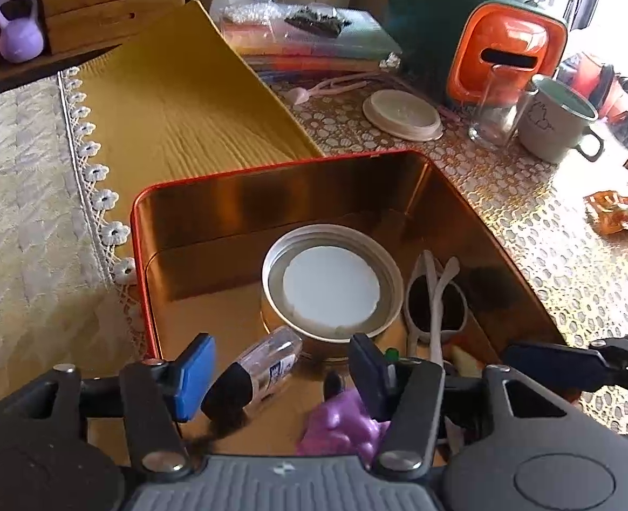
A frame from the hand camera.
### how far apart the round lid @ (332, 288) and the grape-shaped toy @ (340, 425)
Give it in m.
0.086 metres

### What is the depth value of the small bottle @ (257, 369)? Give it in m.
0.162 metres

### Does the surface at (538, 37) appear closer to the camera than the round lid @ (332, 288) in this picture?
no

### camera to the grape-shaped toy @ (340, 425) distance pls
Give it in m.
0.145 metres

